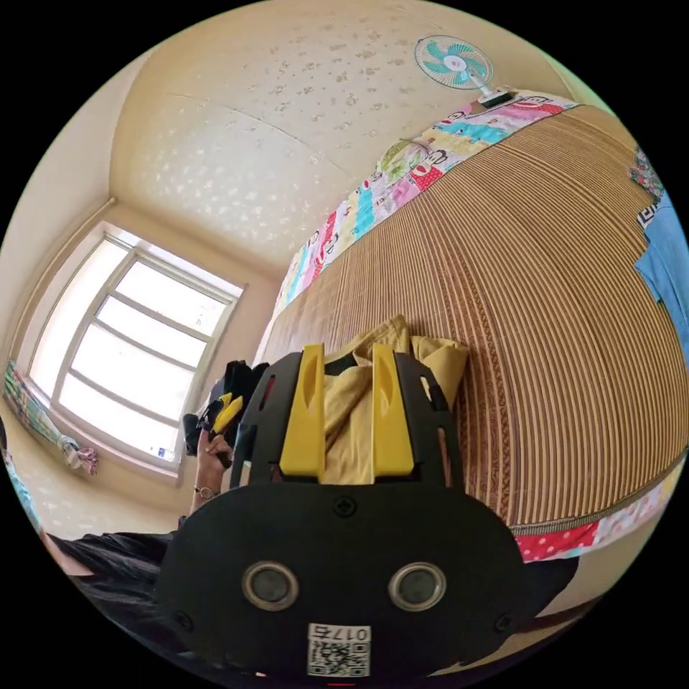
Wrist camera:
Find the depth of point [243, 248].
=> 163.0 centimeters
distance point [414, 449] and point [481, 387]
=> 22.7 centimeters
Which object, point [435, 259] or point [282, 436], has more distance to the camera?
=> point [435, 259]
